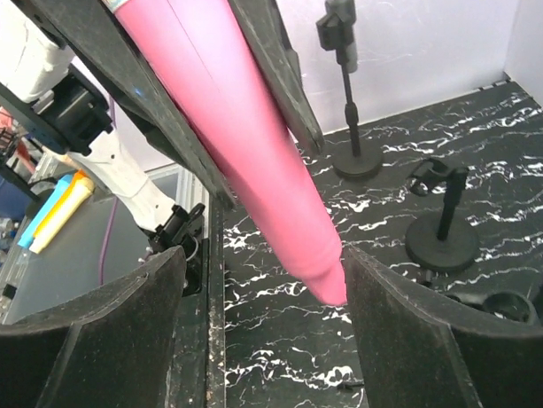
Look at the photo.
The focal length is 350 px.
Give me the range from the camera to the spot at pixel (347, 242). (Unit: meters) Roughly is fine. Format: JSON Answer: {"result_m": 0.65}
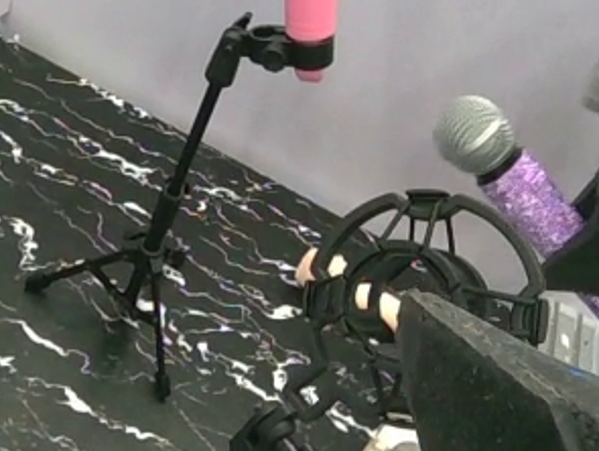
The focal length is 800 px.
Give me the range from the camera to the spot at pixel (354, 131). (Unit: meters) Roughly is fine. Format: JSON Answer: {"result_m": 0.91}
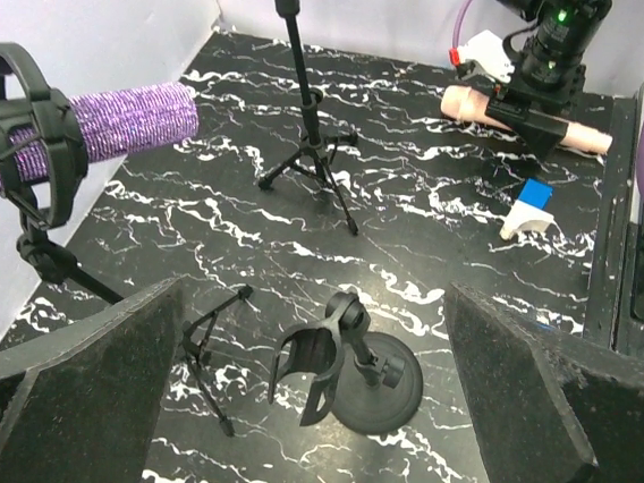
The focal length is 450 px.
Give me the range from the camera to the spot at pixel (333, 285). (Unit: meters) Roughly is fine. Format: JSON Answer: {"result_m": 0.58}
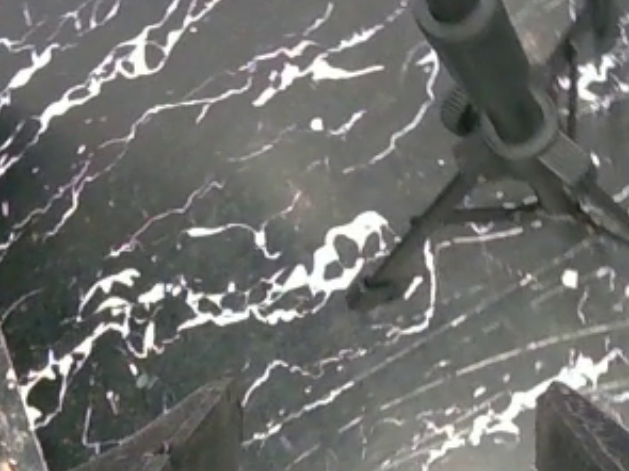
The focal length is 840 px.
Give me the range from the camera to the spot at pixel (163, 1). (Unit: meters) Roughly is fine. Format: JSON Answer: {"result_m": 0.45}
